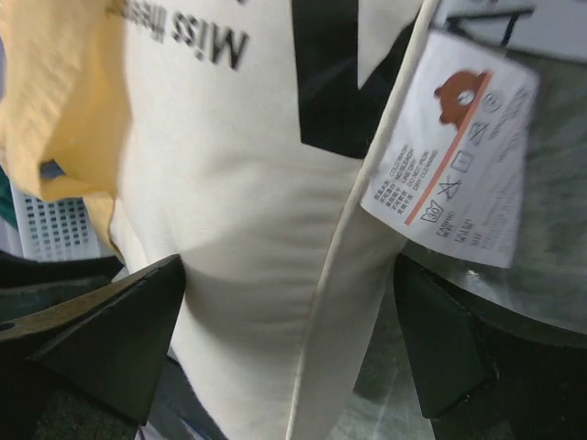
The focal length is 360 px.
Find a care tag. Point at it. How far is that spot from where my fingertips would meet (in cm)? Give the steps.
Where the fingertips would meet: at (288, 262), depth ≈ 14.9 cm
Care tag: at (445, 185), depth ≈ 10.1 cm
Forward = object depth − fingertip depth = 10.1 − 14.9 = -4.8 cm
Right of the fingertips ≈ 4.6 cm
Down from the fingertips ≈ -2.8 cm
Distance = √(forward² + right² + down²) = √((-4.8)² + 4.6² + (-2.8)²) = 7.2 cm
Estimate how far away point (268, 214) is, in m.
0.114
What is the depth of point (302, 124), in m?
0.106
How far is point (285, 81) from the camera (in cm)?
10.3
